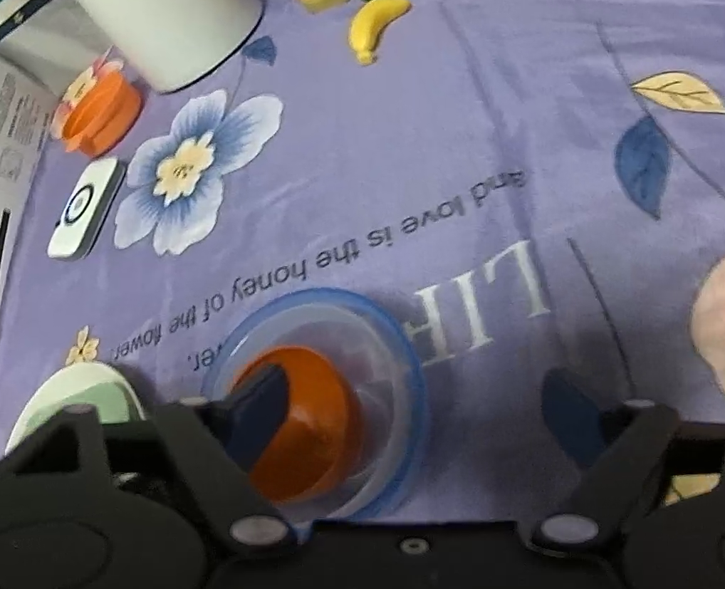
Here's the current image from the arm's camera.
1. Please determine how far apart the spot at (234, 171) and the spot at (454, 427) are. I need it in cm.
24.0 cm.
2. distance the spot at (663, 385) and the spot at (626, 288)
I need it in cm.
4.4 cm.
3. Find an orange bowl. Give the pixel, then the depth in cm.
(320, 418), 18.9 cm
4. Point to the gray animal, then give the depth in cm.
Not found.
